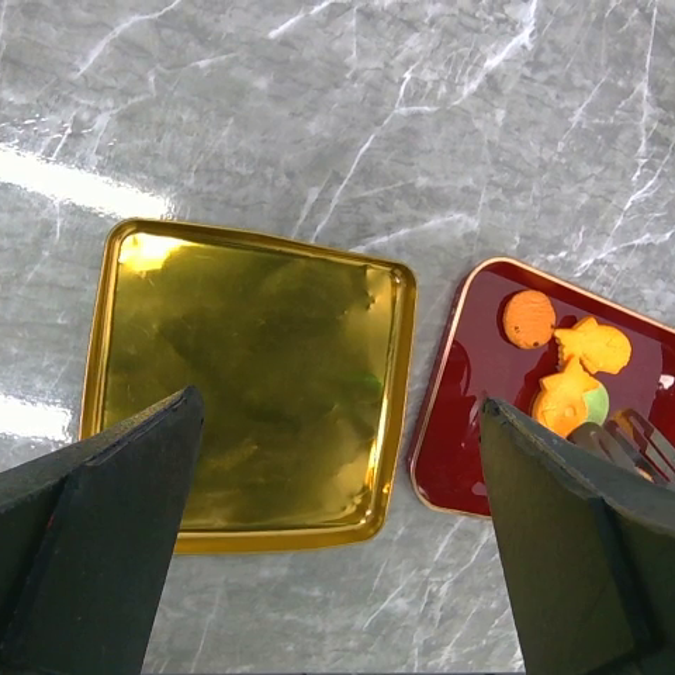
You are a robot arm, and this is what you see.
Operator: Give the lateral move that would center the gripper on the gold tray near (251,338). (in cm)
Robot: Left 5.8cm
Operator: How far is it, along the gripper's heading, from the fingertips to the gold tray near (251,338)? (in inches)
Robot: 4.6in
